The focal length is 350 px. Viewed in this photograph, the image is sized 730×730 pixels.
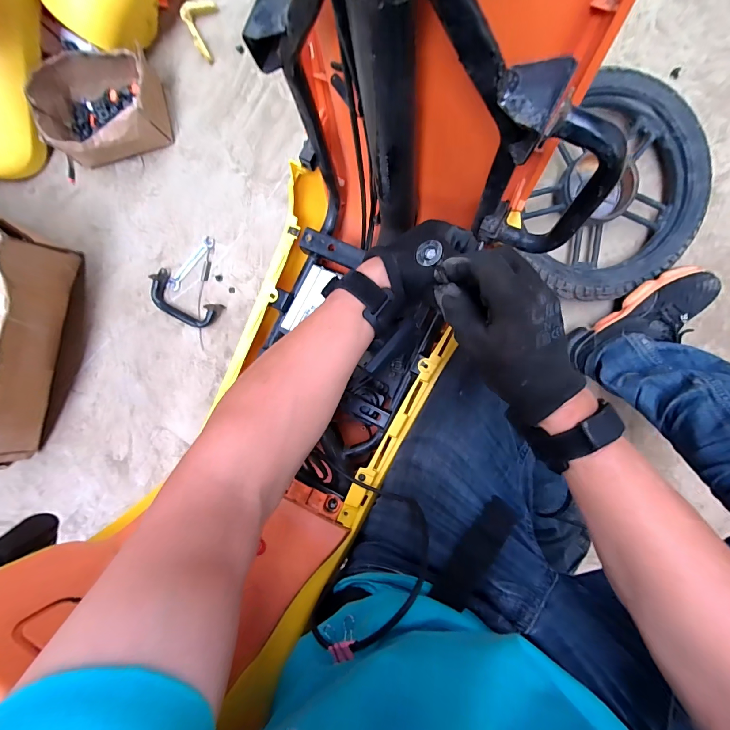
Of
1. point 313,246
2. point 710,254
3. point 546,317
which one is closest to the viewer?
point 546,317

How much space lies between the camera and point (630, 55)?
676 millimetres

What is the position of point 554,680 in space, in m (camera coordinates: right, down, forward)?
(0.143, 0.238, 0.263)

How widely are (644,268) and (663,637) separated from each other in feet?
1.968

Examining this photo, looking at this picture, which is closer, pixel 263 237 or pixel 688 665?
pixel 688 665

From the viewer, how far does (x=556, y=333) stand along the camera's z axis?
254 mm

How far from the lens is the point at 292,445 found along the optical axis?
25.4 centimetres

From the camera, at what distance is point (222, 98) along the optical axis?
701 millimetres

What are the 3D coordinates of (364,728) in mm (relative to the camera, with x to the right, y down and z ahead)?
(0, 183, 176)

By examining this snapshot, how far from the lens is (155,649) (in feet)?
0.495

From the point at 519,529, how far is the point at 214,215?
29.26 inches

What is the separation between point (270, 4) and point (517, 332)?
30.1cm

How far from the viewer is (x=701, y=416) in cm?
44.0

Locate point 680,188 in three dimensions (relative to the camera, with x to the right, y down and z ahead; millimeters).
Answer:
(558, -312, 616)

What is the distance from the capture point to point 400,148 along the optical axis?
302 millimetres

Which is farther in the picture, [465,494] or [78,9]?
[78,9]

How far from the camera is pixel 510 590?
32.0 centimetres

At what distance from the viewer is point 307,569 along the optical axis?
1.301 ft

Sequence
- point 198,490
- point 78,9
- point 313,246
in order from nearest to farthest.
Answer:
point 198,490
point 313,246
point 78,9

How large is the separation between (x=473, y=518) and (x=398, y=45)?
40.3 cm

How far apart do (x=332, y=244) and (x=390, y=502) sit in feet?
1.113

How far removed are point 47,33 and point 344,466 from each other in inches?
36.28

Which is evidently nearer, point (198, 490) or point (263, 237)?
point (198, 490)
